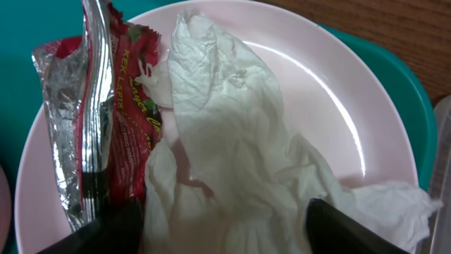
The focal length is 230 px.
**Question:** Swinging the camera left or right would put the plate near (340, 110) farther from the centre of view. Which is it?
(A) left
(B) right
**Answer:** A

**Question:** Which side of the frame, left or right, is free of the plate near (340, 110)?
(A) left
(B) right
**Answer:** A

